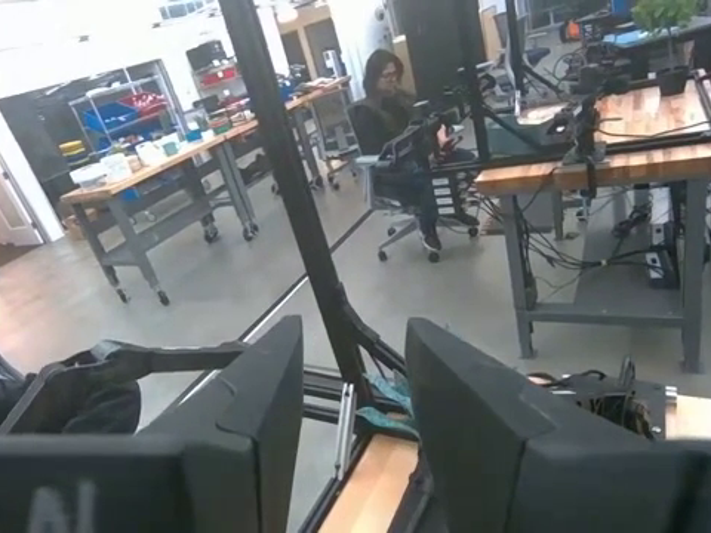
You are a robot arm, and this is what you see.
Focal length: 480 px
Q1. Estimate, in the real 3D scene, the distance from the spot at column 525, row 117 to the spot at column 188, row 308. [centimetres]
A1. 277 cm

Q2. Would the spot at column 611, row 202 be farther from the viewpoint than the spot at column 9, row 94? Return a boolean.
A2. false

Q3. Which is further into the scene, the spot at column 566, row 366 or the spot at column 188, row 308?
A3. the spot at column 188, row 308

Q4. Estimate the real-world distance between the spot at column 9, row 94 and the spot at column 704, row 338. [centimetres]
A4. 595 cm

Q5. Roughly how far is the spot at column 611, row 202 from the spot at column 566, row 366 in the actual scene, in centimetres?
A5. 137 cm

